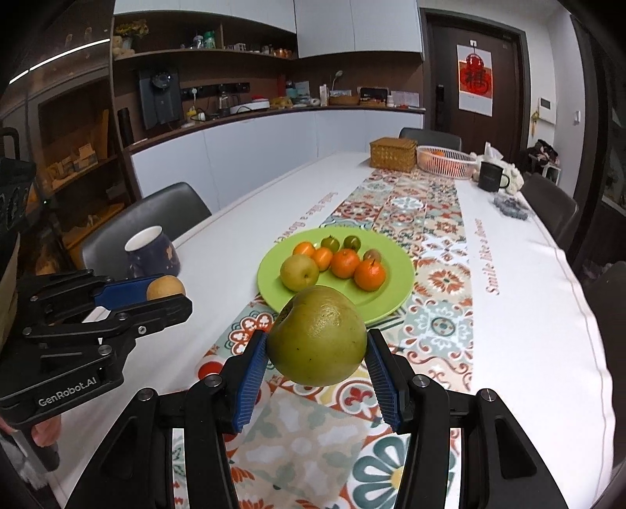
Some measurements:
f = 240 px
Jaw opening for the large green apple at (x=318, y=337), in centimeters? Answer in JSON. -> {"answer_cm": 4}
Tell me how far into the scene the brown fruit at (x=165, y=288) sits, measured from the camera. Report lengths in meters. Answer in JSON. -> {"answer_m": 0.13}
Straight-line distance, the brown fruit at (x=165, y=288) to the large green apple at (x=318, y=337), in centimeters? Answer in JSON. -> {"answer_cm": 10}
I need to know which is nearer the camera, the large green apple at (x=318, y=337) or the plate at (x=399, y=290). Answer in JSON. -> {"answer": "large green apple"}
